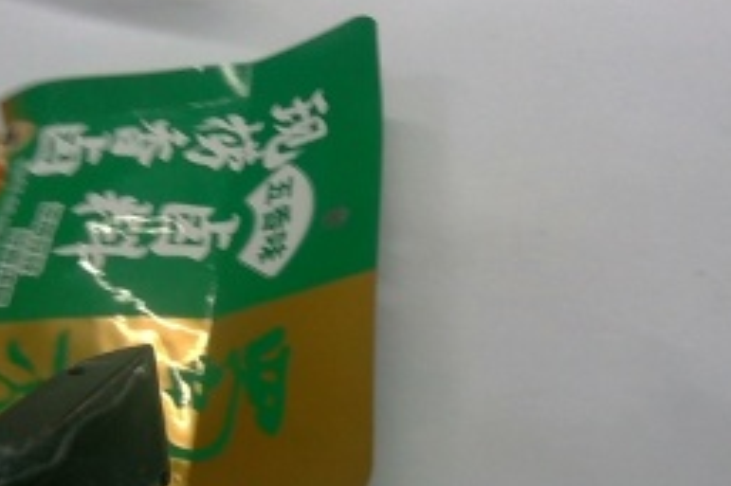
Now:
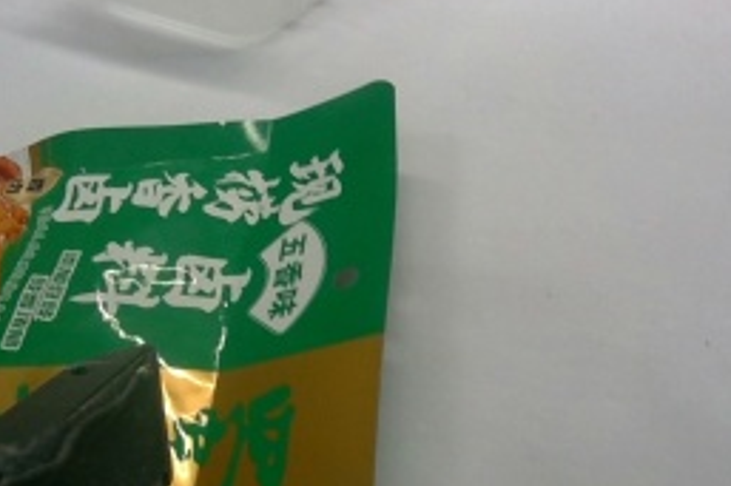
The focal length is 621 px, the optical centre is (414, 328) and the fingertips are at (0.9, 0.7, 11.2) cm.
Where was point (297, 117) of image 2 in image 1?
[276, 60]
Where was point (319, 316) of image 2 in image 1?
[310, 257]
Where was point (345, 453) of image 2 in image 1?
[343, 390]
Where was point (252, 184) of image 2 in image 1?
[235, 130]
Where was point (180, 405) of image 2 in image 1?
[175, 354]
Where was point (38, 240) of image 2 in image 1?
[17, 194]
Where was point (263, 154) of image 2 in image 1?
[244, 99]
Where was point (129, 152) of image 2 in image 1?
[104, 101]
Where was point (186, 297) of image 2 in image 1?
[174, 245]
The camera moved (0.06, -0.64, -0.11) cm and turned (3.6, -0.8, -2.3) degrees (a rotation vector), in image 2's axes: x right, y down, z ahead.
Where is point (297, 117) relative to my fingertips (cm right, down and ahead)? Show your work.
In image 1: (276, 60)
Lens distortion: small, but there's too little parallax to triangulate reliably
Estimated depth ≈ 22.3 cm
Right of the camera = (x - centre x) × depth / focal length = (297 - 414) × 22.3 / 621 = -4.2 cm
Down from the camera = (y - centre y) × depth / focal length = (117 - 328) × 22.3 / 621 = -7.6 cm
From the fingertips = (right, down, depth) - fingertips = (-4.2, -7.6, 22.3) - (0.9, 0.7, 11.2) = (-5.1, -8.3, 11.1) cm
If I closed now, would that point be between the fingertips? no
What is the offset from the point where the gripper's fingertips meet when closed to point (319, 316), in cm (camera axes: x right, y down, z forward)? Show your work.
In image 1: (310, 257)
Lens distortion: small
Corrected for the turn = (310, 257) rotated by (-3.6, 0.8, 2.3) degrees = (322, 292)
Parallax in y = 292 - 316 = -24 px
Pixels from centre = 292 - 328 = -36 px
Depth = (focal length × move down - pixels from centre × move ahead) / parallax = (621 × (-0.64) - (-36) × (-0.11)) / (-24) = (-397.44 - 3.96) / (-24) = -401.4 / (-24) = 16.7 cm
Right of the camera = (x - centre x) × depth / focal length = (319 - 414) × 16.7 / 621 = -2.6 cm
Down from the camera = (y - centre y) × depth / focal length = (316 - 328) × 16.7 / 621 = -0.3 cm
From the fingertips = (right, down, depth) - fingertips = (-2.6, -0.3, 16.7) - (0.9, 0.7, 11.2) = (-3.5, -1.0, 5.5) cm
If I closed now, would that point be between the fingertips? no
